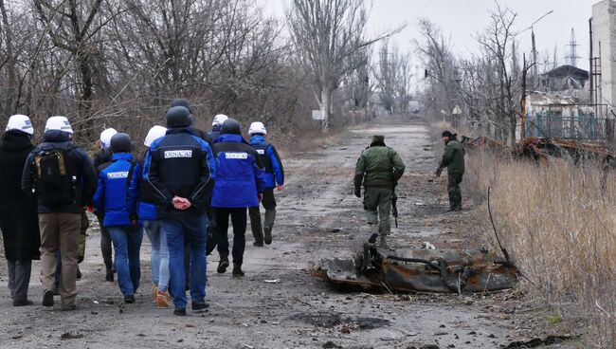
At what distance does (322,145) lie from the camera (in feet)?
178

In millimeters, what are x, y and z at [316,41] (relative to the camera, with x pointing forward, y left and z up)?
(66312, -525, 8671)

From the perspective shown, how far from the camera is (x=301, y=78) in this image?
50.6m

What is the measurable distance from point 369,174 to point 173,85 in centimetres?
1444

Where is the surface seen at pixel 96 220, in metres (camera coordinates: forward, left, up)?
(18.33, 3.81, -0.83)

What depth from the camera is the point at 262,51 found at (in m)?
33.9

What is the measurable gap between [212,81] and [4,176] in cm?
2167

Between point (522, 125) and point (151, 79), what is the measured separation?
9981mm

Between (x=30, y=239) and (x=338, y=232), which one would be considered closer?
(x=30, y=239)

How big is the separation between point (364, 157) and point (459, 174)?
20.5ft

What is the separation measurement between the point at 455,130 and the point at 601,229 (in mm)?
44368

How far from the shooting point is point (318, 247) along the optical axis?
1515 centimetres

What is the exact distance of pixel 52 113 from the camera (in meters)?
18.3

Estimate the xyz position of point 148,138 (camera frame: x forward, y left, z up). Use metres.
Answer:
(9.61, 1.51, 0.34)

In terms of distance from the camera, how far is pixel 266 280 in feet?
38.6

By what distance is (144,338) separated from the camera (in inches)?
314

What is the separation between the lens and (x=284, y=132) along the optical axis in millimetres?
47344

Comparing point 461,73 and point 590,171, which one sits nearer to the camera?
point 590,171

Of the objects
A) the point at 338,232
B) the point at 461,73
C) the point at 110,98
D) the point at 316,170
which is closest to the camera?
the point at 338,232

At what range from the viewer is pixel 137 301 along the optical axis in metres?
10.1

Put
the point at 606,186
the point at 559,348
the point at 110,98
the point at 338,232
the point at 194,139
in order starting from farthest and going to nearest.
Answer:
the point at 110,98 → the point at 338,232 → the point at 606,186 → the point at 194,139 → the point at 559,348

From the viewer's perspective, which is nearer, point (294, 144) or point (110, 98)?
point (110, 98)

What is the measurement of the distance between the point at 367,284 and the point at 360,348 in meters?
2.86
